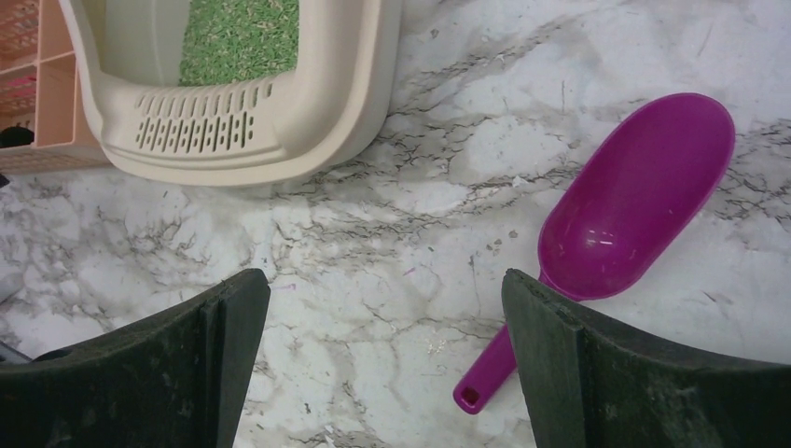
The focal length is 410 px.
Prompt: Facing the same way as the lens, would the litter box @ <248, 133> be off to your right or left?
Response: left

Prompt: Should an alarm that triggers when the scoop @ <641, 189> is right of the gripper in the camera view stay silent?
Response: no

